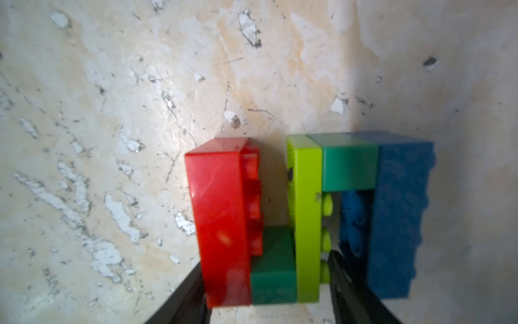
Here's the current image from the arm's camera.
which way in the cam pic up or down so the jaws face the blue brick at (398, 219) Up
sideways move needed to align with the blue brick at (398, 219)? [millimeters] 47 mm right
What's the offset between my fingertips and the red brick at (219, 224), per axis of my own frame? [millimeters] 18 mm left, then 37 mm up, then 13 mm back
